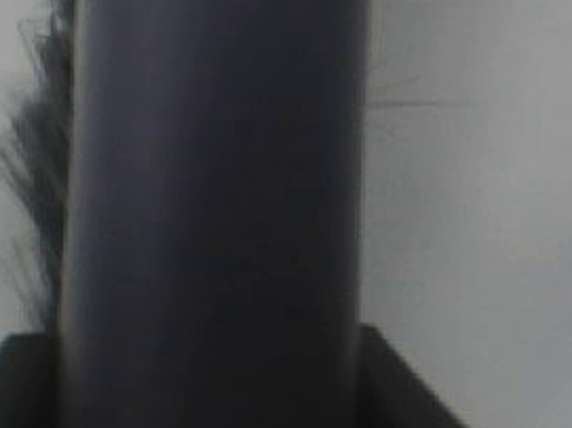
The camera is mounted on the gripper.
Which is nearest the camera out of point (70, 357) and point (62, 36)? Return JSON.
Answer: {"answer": "point (70, 357)"}
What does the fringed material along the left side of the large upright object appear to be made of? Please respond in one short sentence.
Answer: It appears to be made of fine, hair-like bristles or fibres.
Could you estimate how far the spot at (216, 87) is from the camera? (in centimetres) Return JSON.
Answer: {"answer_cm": 10.4}
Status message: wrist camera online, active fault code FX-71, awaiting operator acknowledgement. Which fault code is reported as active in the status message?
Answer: Fault code FX-71.
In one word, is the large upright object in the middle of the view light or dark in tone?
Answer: Dark.
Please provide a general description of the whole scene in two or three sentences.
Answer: A dark, smooth, column-like object stands upright and fills much of the view, with a dark fringe of fine strands along its left side. Behind it is a plain, pale grey surface, and dark shapes appear in the lower part of the view on both sides of the object. The image is dim and blurry, so the identity of the object is not clear.
